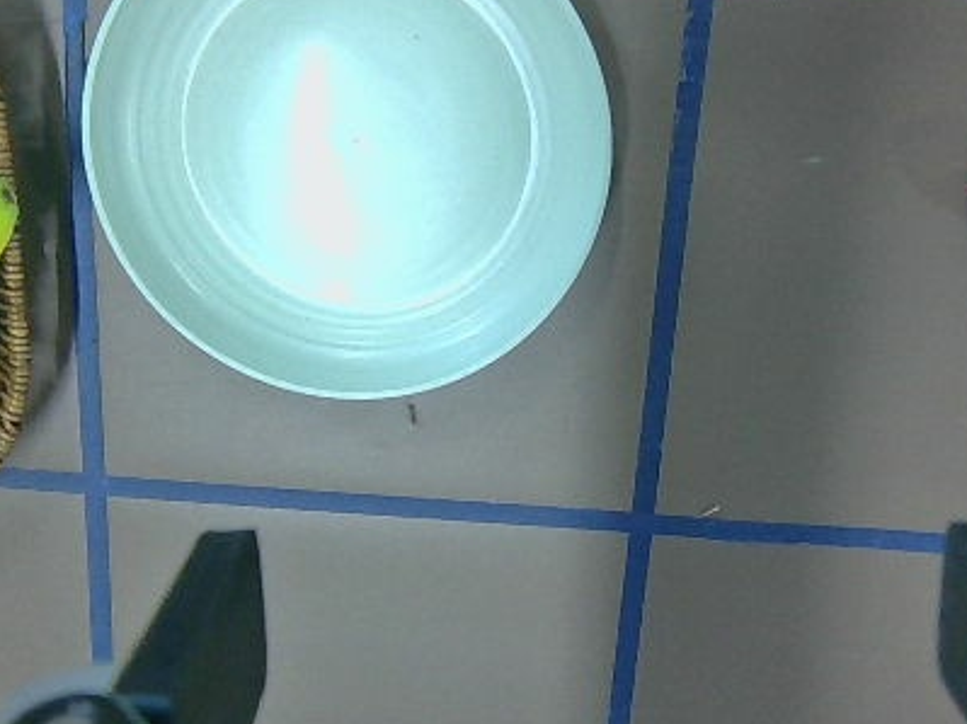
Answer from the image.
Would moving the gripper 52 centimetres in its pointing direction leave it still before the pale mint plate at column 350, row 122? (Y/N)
N

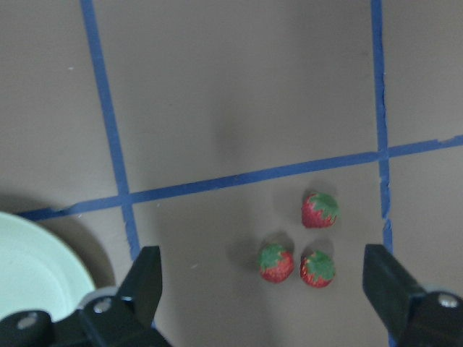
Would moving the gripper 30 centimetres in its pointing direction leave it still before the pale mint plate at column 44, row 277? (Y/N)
N

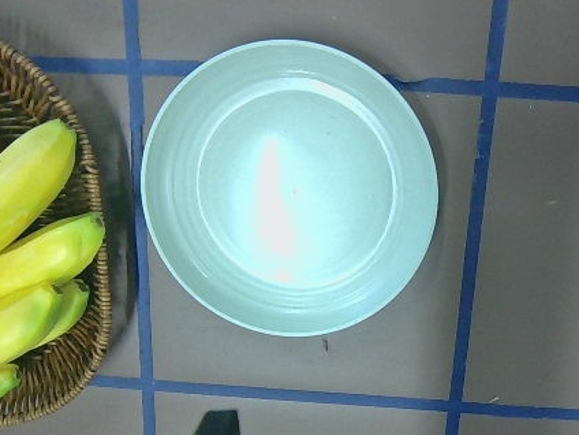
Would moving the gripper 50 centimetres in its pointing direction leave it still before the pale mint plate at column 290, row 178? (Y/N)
N

